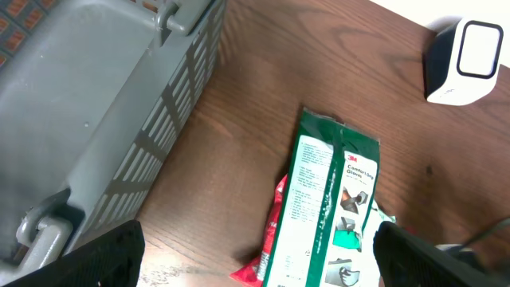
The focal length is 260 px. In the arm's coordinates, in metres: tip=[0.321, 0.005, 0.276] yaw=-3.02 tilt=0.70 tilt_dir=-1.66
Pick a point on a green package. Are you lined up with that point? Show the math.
Green package: pixel (315, 259)
Spot straight below the gripper: (220, 211)
Gap right in the image ≈ 0.122 m
Gap up in the image ≈ -0.058 m
Image right, in the arm's axes = (cos(yaw), sin(yaw)) = (cos(-3.02), sin(-3.02)) = (-0.993, -0.121)
Image up, in the arm's axes = (-sin(yaw), cos(yaw)) = (0.121, -0.993)
Move = gap right * image right + gap up * image up = 0.122 * (-0.993, -0.121) + (-0.058) * (0.121, -0.993) = (-0.128, 0.043) m
New position = tip + move = (0.321, 0.005) + (-0.128, 0.043) = (0.193, 0.048) m
Length of the move = sqrt((-0.128)^2 + 0.043^2) = 0.135 m
Lined up (within 0.02 m)? 0.135 >= 0.02, so no
